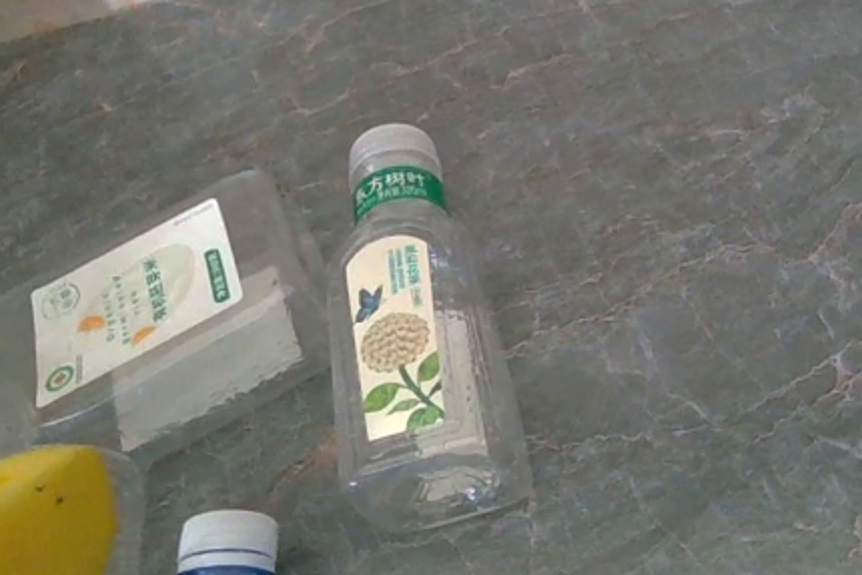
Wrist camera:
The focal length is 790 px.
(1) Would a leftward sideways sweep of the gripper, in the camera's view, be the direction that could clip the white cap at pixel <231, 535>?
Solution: Yes
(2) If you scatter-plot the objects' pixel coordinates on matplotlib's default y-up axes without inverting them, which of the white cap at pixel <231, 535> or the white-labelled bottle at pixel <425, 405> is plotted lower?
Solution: The white-labelled bottle
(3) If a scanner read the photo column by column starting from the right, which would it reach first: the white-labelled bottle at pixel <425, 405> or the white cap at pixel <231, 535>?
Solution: The white-labelled bottle
